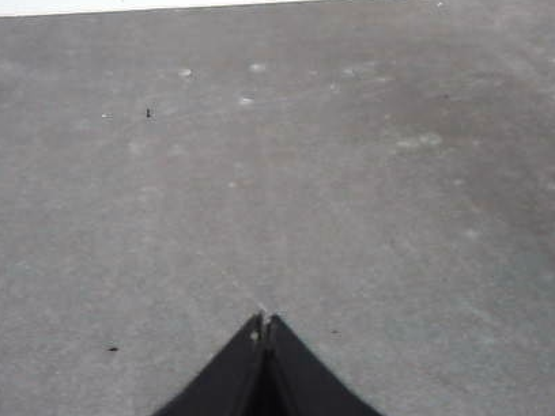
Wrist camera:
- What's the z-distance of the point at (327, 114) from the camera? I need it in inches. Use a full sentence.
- From where the picture was taken, the point at (327, 114) is about 18.4 inches away.
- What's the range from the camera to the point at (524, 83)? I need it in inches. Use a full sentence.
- The depth of the point at (524, 83) is 20.0 inches.
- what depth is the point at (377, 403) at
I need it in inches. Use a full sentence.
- Along the camera's viewing axis, the point at (377, 403) is 9.8 inches out.
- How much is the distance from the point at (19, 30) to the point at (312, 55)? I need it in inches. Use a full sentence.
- The point at (19, 30) and the point at (312, 55) sit about 12.3 inches from each other.
